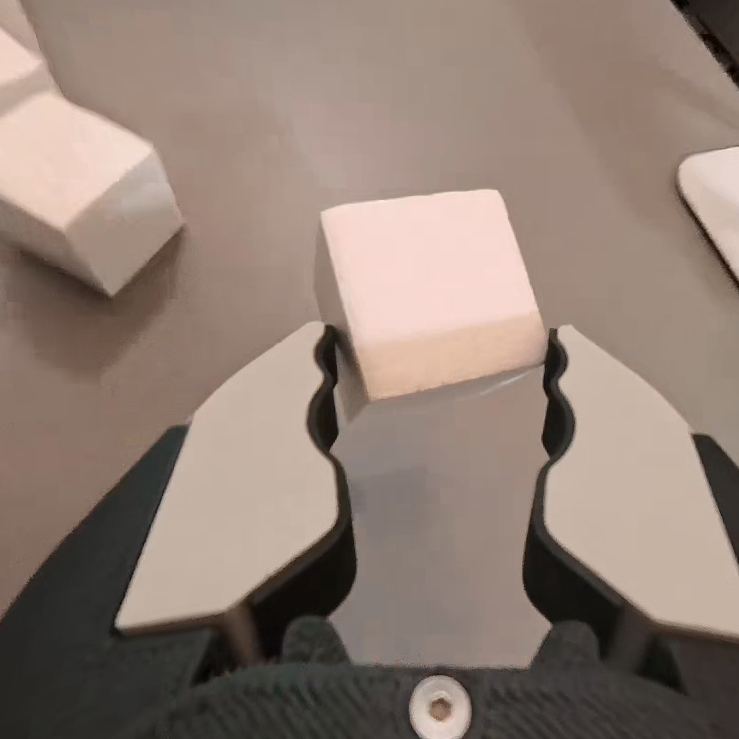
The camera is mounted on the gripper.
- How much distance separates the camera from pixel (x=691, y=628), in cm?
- Roughly 5.8 centimetres.
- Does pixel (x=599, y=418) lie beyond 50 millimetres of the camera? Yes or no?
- Yes.
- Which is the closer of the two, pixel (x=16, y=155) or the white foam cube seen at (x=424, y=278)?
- The white foam cube seen at (x=424, y=278).
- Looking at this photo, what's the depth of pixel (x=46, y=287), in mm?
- Roughly 240 millimetres.
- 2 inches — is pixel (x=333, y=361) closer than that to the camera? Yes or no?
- No.
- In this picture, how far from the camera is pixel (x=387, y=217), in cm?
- Roughly 12.7 centimetres.
